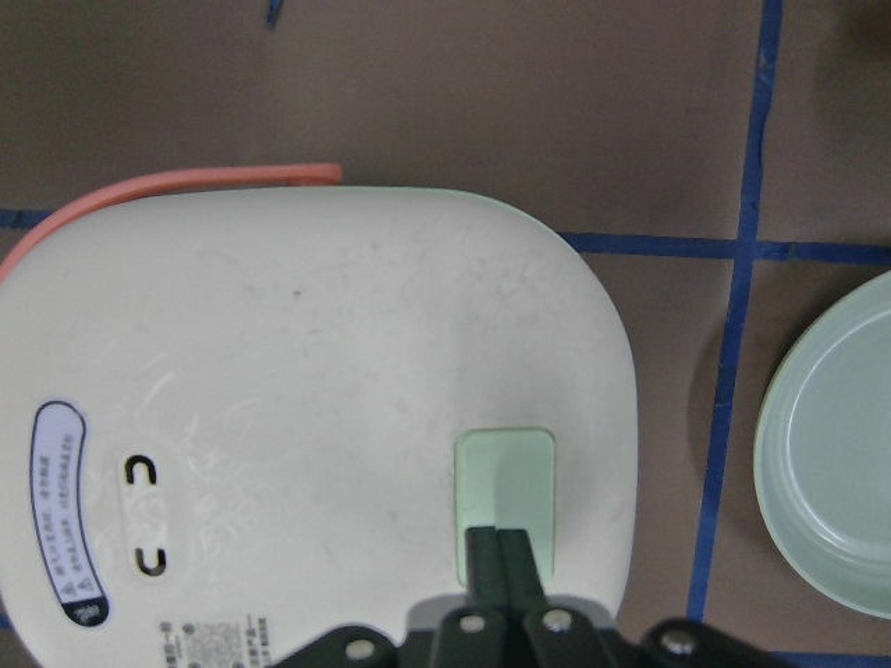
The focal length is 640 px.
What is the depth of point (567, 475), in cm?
16.9
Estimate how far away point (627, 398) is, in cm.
17.4
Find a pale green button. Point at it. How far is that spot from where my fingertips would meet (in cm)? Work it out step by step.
Where the fingertips would meet: at (497, 571), depth ≈ 16.0 cm
Pale green button: at (503, 465), depth ≈ 16.6 cm
Ahead = object depth − fingertip depth = 16.6 − 16.0 = 0.6 cm
Right of the fingertips ≈ 0.2 cm
Down from the fingertips ≈ -2.5 cm
Total distance = √(ahead² + right² + down²) = √(0.6² + 0.2² + (-2.5)²) = 2.6 cm
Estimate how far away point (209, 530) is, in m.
0.169
